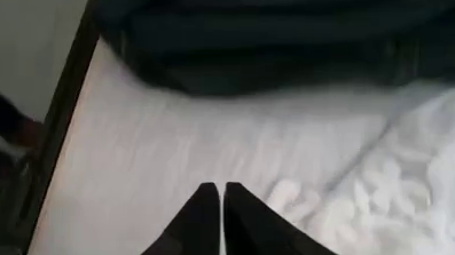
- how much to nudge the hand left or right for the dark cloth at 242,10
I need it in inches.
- right by 1.1 inches
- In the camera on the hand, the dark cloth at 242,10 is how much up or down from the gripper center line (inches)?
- up by 1.9 inches
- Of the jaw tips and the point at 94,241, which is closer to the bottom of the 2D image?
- the point at 94,241
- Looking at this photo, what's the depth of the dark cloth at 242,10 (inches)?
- 10.1 inches
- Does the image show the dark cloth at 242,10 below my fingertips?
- no
